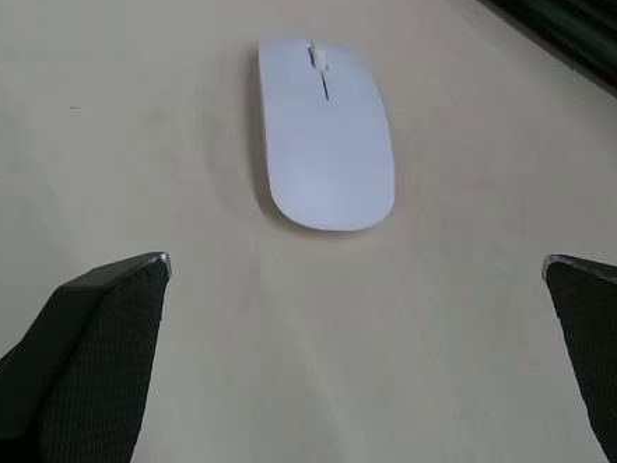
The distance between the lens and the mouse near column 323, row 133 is twenty-four centimetres.
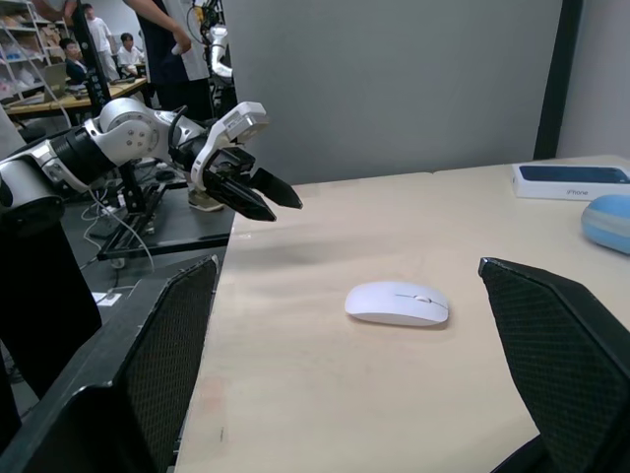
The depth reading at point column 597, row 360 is six centimetres.
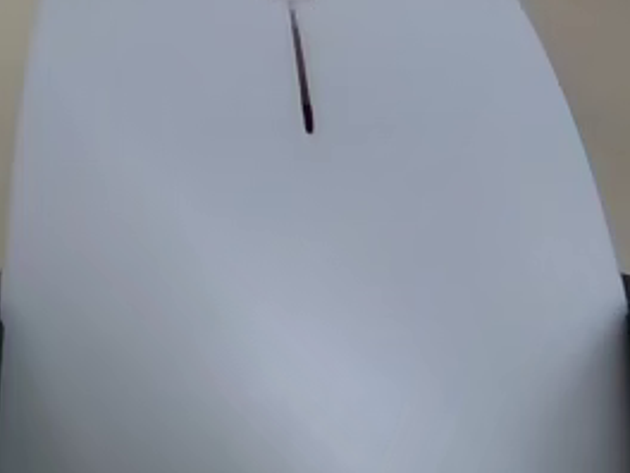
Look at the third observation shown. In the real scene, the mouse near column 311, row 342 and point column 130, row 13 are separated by four centimetres, point to point.
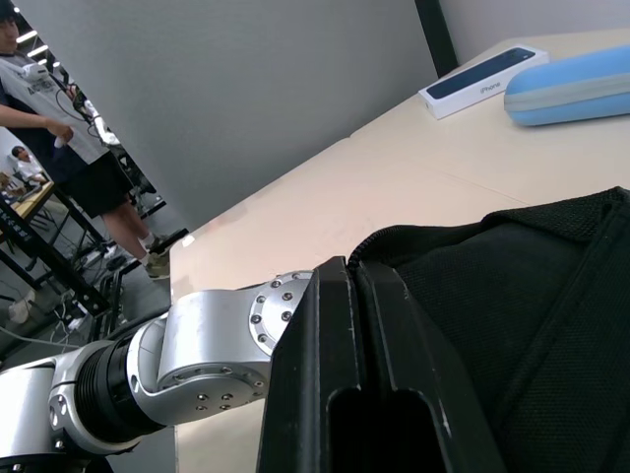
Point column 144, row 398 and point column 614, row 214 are twenty-one centimetres apart.
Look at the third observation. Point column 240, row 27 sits ten centimetres from the camera.
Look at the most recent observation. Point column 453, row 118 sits fifty-eight centimetres from the camera.
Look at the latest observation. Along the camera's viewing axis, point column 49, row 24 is fifty-nine centimetres out.
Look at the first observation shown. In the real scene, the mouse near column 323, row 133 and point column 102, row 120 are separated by nine centimetres, point to point.
